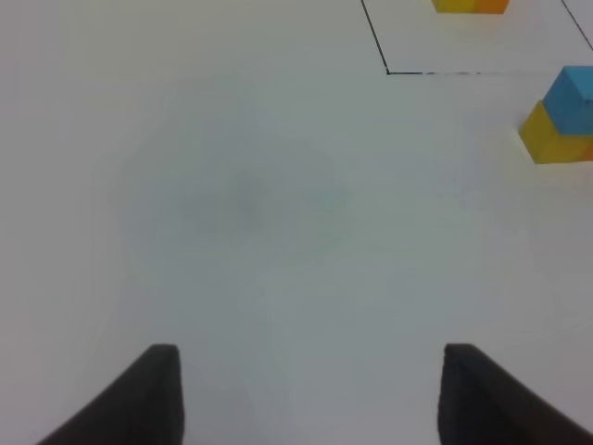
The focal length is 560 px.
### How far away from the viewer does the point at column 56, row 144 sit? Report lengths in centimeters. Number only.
44

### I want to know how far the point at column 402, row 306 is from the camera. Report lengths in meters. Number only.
0.39

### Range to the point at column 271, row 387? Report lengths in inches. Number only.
14

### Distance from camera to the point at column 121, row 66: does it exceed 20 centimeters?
yes

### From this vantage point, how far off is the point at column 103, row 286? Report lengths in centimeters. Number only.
37

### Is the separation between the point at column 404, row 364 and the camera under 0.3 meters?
no

